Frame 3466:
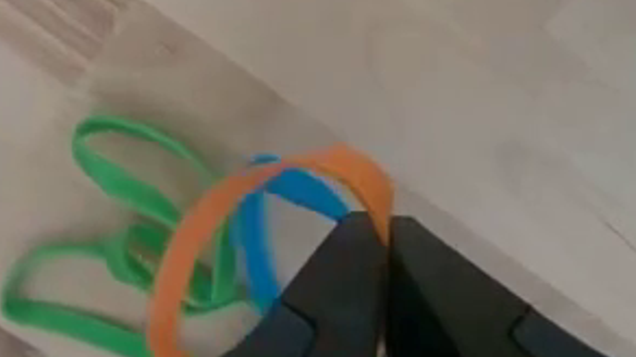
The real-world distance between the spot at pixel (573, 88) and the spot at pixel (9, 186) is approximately 13.4 centimetres.
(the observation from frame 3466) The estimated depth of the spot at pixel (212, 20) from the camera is 15.2 centimetres.
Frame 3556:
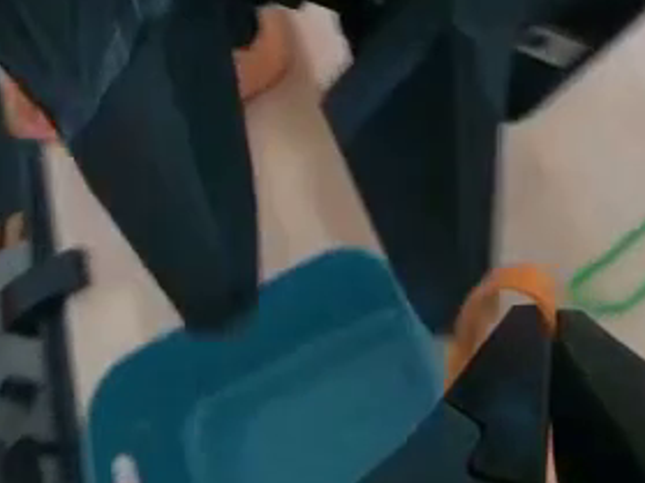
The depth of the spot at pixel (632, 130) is 34.6 centimetres.
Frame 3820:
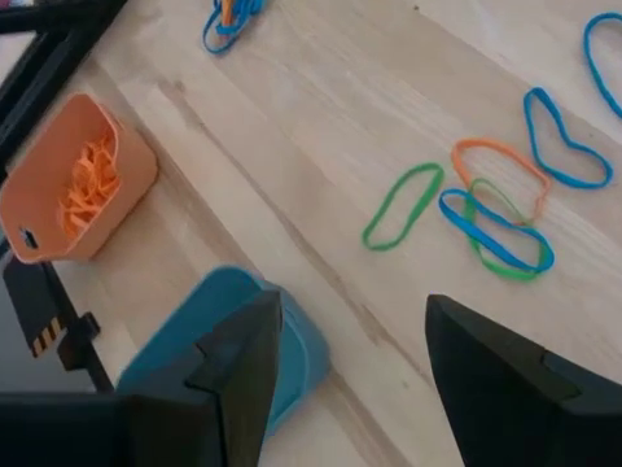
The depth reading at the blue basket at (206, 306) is 31.2 centimetres.
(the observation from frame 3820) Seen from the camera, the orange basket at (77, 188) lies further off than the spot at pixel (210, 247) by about 5.9 centimetres.
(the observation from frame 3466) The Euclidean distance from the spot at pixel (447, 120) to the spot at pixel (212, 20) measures 5.8 centimetres.
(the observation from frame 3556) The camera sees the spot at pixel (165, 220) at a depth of 9.7 centimetres.
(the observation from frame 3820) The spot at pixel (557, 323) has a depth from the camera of 24.9 centimetres.
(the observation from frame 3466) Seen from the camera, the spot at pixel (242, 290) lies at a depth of 17.9 centimetres.
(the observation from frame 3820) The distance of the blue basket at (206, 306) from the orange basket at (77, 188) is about 22.4 centimetres.
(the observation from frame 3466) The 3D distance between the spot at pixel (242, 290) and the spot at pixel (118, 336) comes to 3.5 centimetres.
